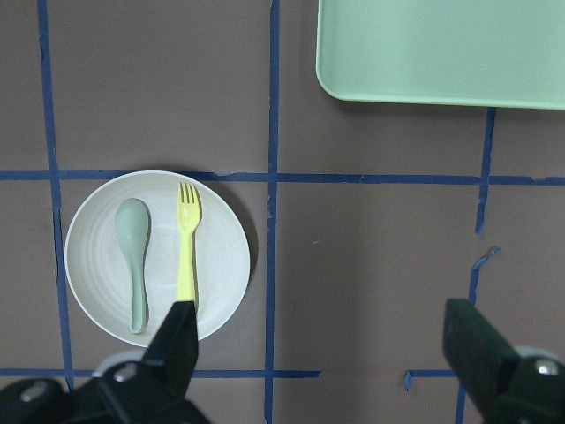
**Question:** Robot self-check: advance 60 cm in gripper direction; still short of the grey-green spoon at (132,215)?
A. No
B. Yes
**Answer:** A

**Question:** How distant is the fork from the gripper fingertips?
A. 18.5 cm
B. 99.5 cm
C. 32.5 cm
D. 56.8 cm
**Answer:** C

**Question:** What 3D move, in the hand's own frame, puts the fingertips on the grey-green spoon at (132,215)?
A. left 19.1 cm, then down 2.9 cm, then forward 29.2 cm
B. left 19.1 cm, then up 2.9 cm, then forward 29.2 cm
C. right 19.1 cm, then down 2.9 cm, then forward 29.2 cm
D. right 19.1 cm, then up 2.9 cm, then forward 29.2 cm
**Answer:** A

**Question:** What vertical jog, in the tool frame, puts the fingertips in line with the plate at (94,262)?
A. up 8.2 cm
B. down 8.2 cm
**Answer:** B

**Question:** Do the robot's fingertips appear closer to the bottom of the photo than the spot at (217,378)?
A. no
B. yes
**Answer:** A

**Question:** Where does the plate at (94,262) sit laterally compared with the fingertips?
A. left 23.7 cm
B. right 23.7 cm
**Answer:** A

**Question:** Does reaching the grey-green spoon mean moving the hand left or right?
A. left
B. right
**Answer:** A

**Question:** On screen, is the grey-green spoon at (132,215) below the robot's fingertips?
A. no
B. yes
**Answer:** A

